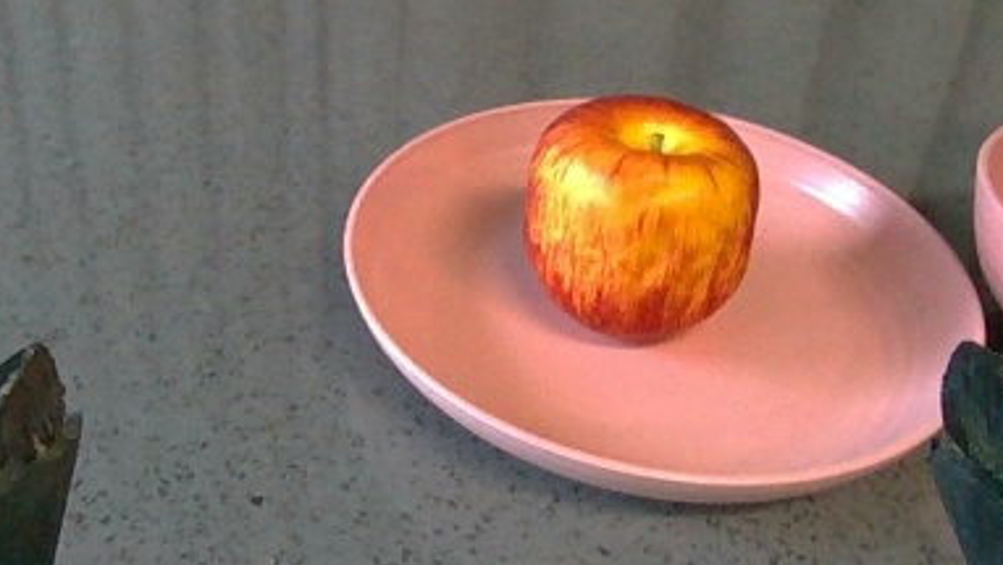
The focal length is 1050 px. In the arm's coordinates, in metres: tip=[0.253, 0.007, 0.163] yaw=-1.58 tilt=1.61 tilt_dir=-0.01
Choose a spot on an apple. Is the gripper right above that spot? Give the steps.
Apple: at (644, 182)
Where the gripper would land: below the picture
Gap right in the picture ~ 0.065 m
Gap up in the picture ~ 0.175 m
Picture right, in the arm's axes = (cos(yaw), sin(yaw)) = (cos(-1.58), sin(-1.58)) = (-0.009, -1.000)
Picture up, in the arm's axes = (-sin(yaw), cos(yaw)) = (1.000, -0.009)
Move = gap right * picture right + gap up * picture up = 0.065 * (-0.009, -1.000) + 0.175 * (1.000, -0.009) = (0.174, -0.067) m
New position = tip + move = (0.253, 0.007) + (0.174, -0.067) = (0.427, -0.060) m
Length of the move = sqrt(0.174**2 + (-0.067)**2) = 0.186 m
Lined up (within 0.02 m)? 0.186 >= 0.02, so no
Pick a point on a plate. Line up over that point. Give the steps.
Plate: at (802, 387)
Where the gripper would land: below the picture
Gap right in the picture ~ 0.119 m
Gap up in the picture ~ 0.162 m
Picture right, in the arm's axes = (cos(yaw), sin(yaw)) = (cos(-1.58), sin(-1.58)) = (-0.009, -1.000)
Picture up, in the arm's axes = (-sin(yaw), cos(yaw)) = (1.000, -0.009)
Move = gap right * picture right + gap up * picture up = 0.119 * (-0.009, -1.000) + 0.162 * (1.000, -0.009) = (0.161, -0.120) m
New position = tip + move = (0.253, 0.007) + (0.161, -0.120) = (0.414, -0.113) m
Length of the move = sqrt(0.161**2 + (-0.120)**2) = 0.201 m
Lined up before moving (within 0.02 m)? 0.201 >= 0.02, so no
